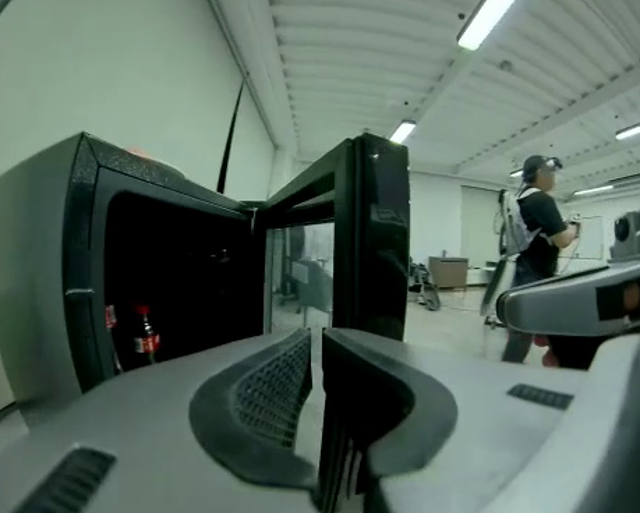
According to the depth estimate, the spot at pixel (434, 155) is 4.0 m from the camera.
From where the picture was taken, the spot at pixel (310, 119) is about 3.1 m away.
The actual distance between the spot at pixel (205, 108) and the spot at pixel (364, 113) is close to 2.5 m.
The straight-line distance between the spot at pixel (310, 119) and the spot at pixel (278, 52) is 1.5 m.
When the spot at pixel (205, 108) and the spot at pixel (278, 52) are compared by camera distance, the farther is the spot at pixel (278, 52).
